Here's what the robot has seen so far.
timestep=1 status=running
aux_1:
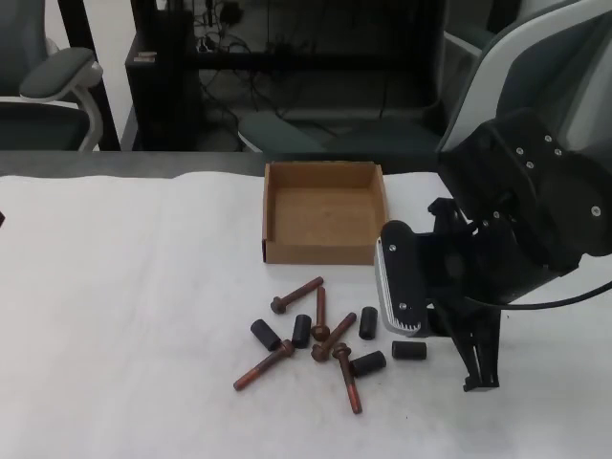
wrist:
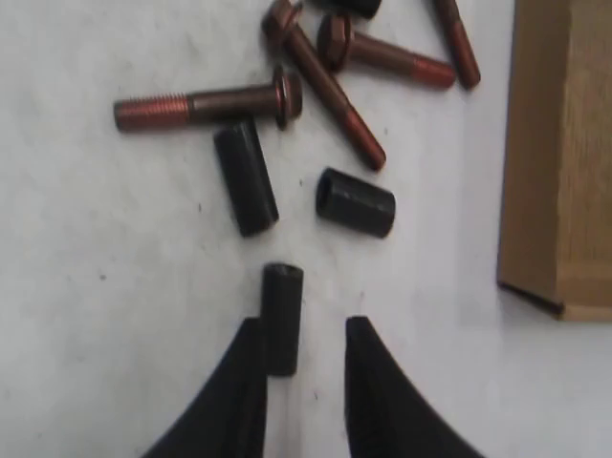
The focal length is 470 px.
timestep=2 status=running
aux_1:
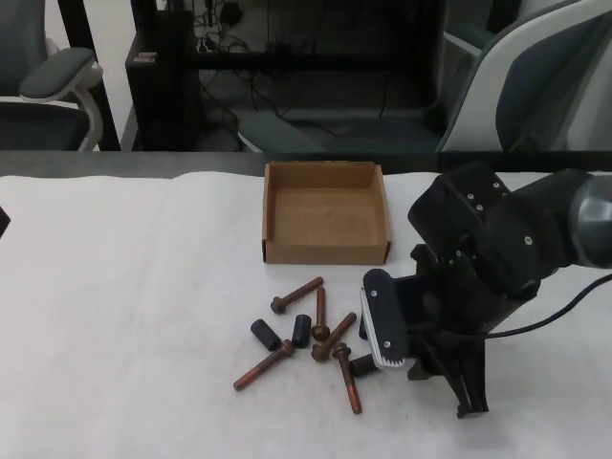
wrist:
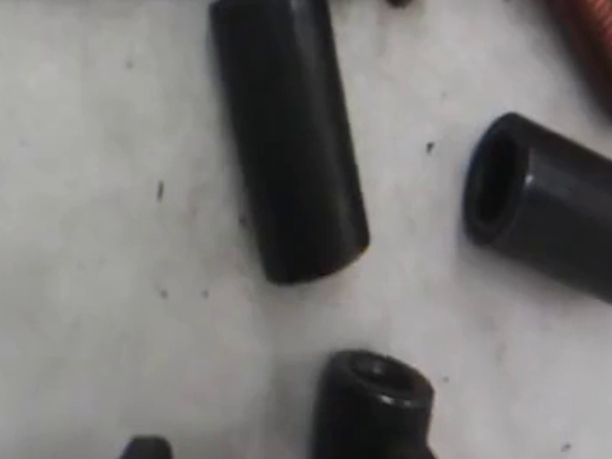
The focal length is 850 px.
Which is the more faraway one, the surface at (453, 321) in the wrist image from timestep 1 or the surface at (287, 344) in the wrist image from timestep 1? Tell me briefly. Probably the surface at (453, 321) in the wrist image from timestep 1.
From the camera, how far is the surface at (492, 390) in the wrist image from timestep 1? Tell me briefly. 228 millimeters or so.
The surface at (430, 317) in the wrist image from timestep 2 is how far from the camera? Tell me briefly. Somewhere near 129 millimeters.
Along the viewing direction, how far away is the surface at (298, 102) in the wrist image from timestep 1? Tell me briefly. The camera is 173 millimeters from the surface at (298, 102) in the wrist image from timestep 1.
